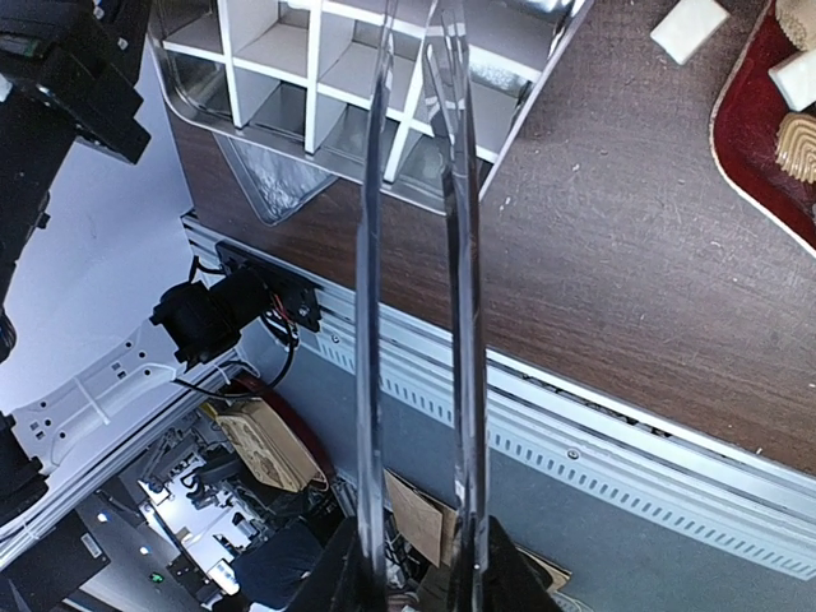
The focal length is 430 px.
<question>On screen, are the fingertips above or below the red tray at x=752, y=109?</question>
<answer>Below</answer>
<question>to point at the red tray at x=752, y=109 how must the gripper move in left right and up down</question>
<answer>Right by 14.6 centimeters, up by 11.0 centimeters</answer>
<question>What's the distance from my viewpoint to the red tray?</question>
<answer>13.6 centimeters</answer>
